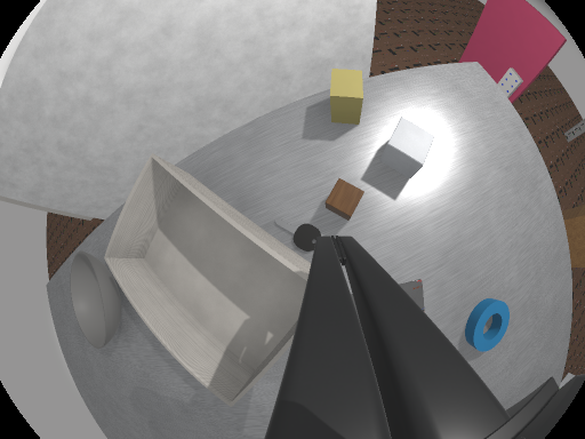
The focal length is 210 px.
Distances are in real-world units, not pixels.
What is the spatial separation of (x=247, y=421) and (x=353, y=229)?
289 millimetres

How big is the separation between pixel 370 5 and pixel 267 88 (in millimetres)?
427

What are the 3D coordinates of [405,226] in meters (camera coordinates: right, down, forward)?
(0.113, 0.007, 0.187)

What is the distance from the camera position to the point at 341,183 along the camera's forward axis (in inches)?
7.08

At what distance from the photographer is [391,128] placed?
0.670 feet

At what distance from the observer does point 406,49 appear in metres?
1.049

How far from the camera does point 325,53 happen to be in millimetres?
492

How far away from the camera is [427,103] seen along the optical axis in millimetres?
199

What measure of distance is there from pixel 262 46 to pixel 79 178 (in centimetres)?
80.5

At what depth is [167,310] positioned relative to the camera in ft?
0.622

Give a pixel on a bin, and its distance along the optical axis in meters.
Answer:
[206,279], 0.216 meters

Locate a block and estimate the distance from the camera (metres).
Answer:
[346,96], 0.170 metres

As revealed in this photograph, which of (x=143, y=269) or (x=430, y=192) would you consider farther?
(x=143, y=269)

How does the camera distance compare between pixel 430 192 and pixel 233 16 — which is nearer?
pixel 430 192

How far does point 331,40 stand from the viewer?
44.7cm

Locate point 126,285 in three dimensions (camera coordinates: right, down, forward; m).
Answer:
(-0.184, 0.073, 0.171)

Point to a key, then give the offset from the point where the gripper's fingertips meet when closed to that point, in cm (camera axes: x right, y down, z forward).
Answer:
(302,234), offset (-1.3, 0.5, 9.3)

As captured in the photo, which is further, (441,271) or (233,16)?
(233,16)

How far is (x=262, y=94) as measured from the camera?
0.594m

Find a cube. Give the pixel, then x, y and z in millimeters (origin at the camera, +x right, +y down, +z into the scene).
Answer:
[344,199], at (45, -17, 177)

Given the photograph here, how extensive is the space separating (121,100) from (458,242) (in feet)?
2.476
